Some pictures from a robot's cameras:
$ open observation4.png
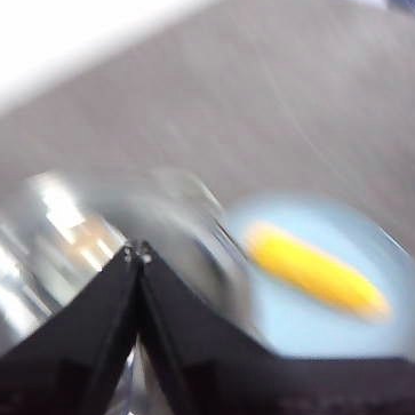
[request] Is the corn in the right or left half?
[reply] right
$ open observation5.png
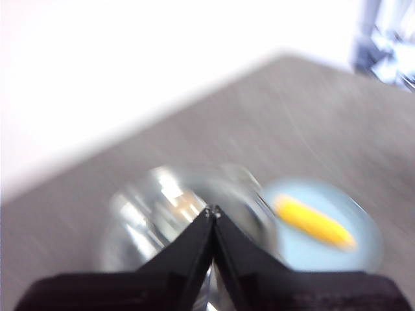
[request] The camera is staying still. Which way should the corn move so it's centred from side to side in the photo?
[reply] left
